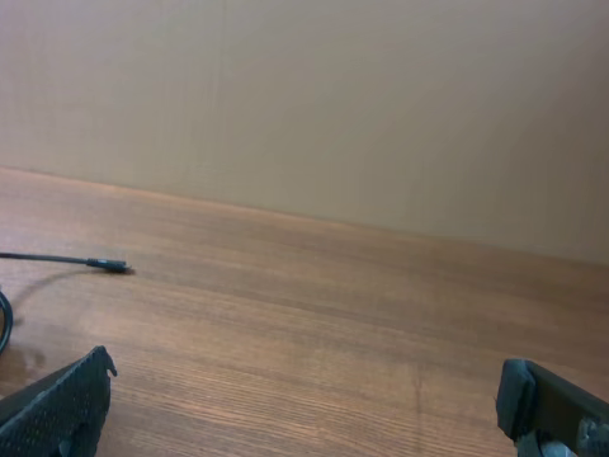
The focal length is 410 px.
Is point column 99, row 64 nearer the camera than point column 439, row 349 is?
No.
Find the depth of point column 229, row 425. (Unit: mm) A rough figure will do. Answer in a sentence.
It's about 294 mm away.
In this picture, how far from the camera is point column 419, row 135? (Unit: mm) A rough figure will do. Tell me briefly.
Somewhere near 565 mm.
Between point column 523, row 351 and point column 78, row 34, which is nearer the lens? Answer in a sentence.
It's point column 523, row 351.
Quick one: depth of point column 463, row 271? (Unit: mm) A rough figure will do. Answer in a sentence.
Point column 463, row 271 sits about 537 mm away.
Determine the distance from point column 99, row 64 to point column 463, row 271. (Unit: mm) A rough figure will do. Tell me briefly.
586 mm or so.
